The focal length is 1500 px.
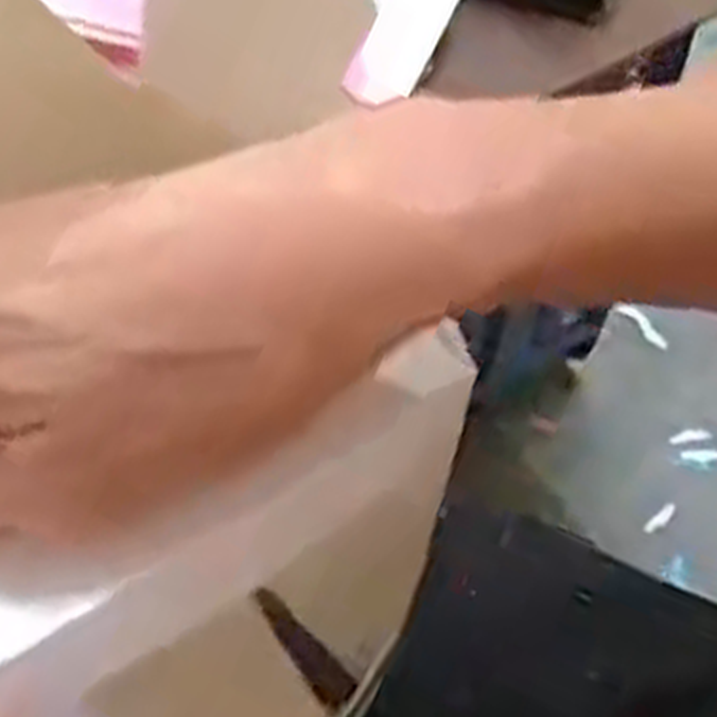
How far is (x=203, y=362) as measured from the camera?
0.836 ft

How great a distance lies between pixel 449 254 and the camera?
260mm

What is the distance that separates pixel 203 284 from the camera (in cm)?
25.3

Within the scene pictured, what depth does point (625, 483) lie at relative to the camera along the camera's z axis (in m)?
0.939

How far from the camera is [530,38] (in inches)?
22.51

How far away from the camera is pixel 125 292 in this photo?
0.257 meters

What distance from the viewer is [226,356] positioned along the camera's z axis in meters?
0.255
